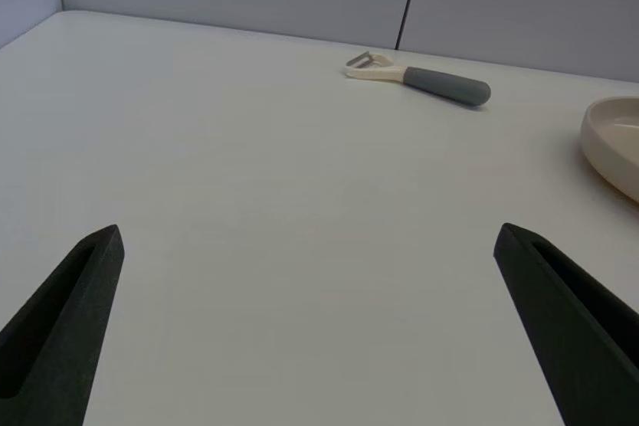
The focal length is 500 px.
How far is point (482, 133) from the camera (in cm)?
43.7
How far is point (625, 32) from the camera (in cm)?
56.6
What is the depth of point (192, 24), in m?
0.596
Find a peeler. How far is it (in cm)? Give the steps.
Position in the image: (368, 67)
Endpoints: (348, 61), (490, 95)
Apparent span = sqrt((490 - 348)**2 + (95 - 61)**2) = 146 px
Real span ~ 15.0 cm
Depth = focal length * real span / apparent span = 500 * 15.0 / 146 = 51.4 cm
